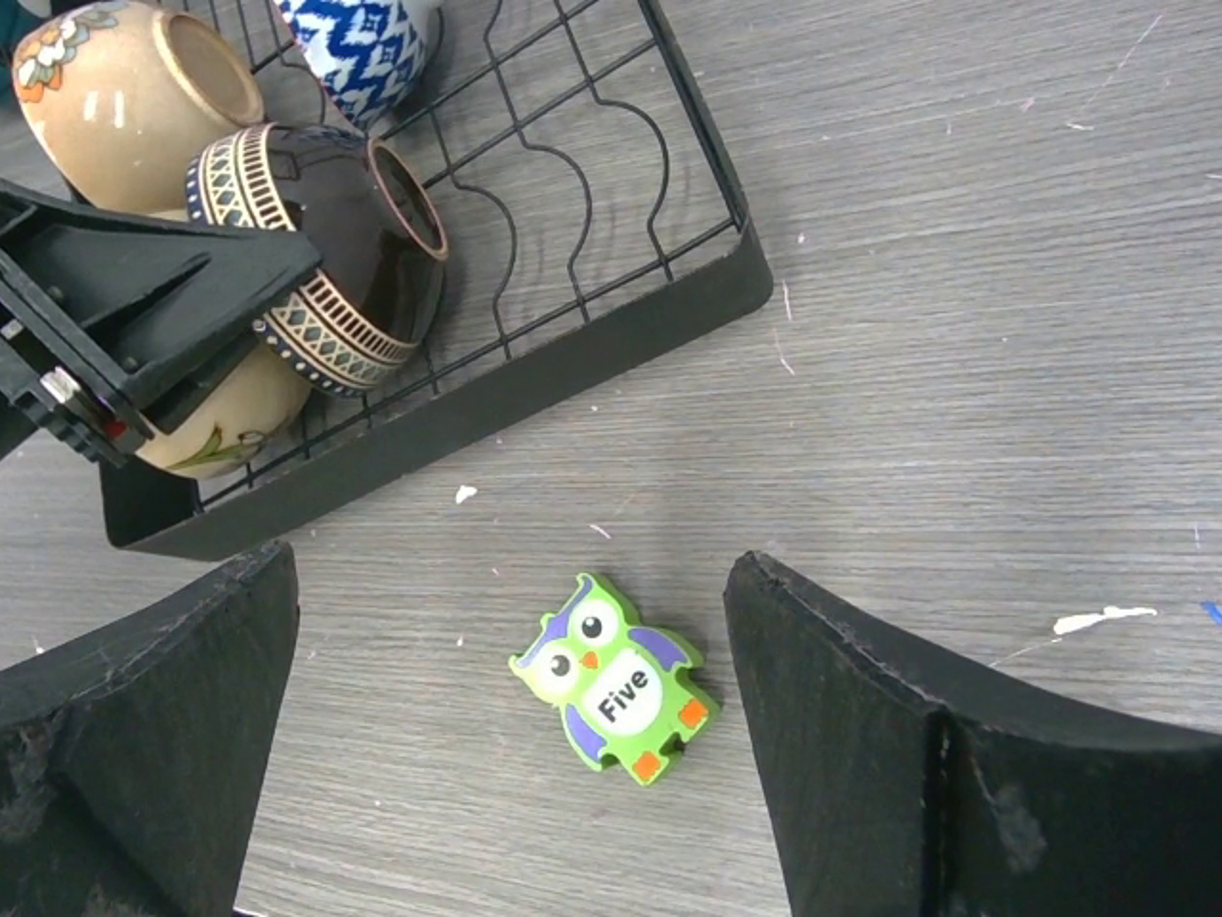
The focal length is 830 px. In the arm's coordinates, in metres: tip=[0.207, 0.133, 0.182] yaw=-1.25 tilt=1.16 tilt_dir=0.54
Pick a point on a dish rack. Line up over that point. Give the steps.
Dish rack: at (550, 132)
Spot straight below the gripper: (728, 617)
Error right in the image ≈ -0.057 m
Error up in the image ≈ 0.203 m
Image right, in the arm's axes = (cos(yaw), sin(yaw)) = (cos(-1.25), sin(-1.25)) = (0.315, -0.949)
Image up, in the arm's axes = (-sin(yaw), cos(yaw)) = (0.949, 0.315)
Move = error right × image right + error up × image up = -0.057 × (0.315, -0.949) + 0.203 × (0.949, 0.315) = (0.175, 0.118) m
New position = tip + move = (0.207, 0.133) + (0.175, 0.118) = (0.382, 0.251) m
Length of the move = √(0.175² + 0.118²) = 0.211 m
Lined up before the move (within 0.02 m)? 0.211 ≥ 0.02, so no
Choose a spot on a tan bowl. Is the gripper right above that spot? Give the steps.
Tan bowl: at (134, 85)
Spot straight below the gripper: (728, 617)
Error right in the image ≈ -0.213 m
Error up in the image ≈ 0.222 m
Image right, in the arm's axes = (cos(yaw), sin(yaw)) = (cos(-1.25), sin(-1.25)) = (0.315, -0.949)
Image up, in the arm's axes = (-sin(yaw), cos(yaw)) = (0.949, 0.315)
Move = error right × image right + error up × image up = -0.213 × (0.315, -0.949) + 0.222 × (0.949, 0.315) = (0.144, 0.272) m
New position = tip + move = (0.207, 0.133) + (0.144, 0.272) = (0.351, 0.405) m
Length of the move = √(0.144² + 0.272²) = 0.308 m
Lined up (within 0.02 m)? 0.308 ≥ 0.02, so no
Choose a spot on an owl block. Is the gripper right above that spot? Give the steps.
Owl block: at (606, 667)
Spot straight below the gripper: (728, 617)
Error right in the image ≈ -0.041 m
Error up in the image ≈ -0.018 m
Image right, in the arm's axes = (cos(yaw), sin(yaw)) = (cos(-1.25), sin(-1.25)) = (0.315, -0.949)
Image up, in the arm's axes = (-sin(yaw), cos(yaw)) = (0.949, 0.315)
Move = error right × image right + error up × image up = -0.041 × (0.315, -0.949) + (-0.018) × (0.949, 0.315) = (-0.030, 0.033) m
New position = tip + move = (0.207, 0.133) + (-0.030, 0.033) = (0.177, 0.166) m
Length of the move = √((-0.030)² + 0.033²) = 0.045 m
Lined up (within 0.02 m)? 0.045 ≥ 0.02, so no
